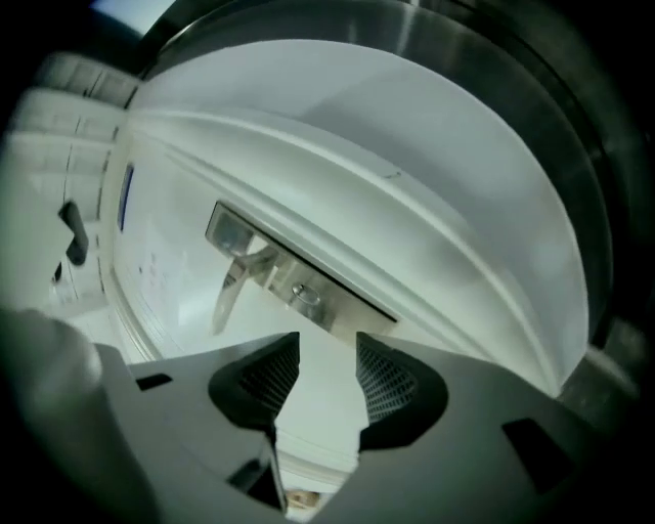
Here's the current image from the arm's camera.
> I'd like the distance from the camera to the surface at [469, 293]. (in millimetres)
115 millimetres.
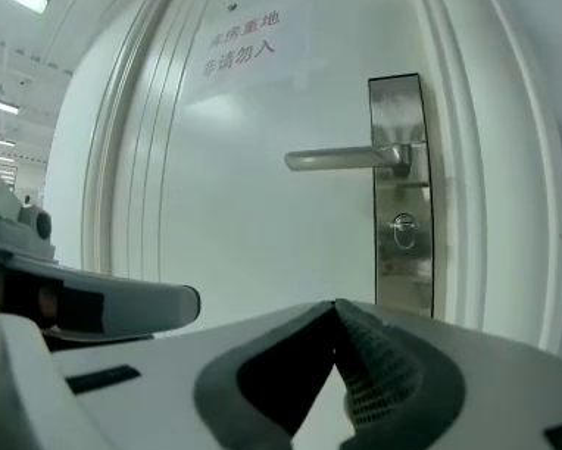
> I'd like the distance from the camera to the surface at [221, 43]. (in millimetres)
398 millimetres.
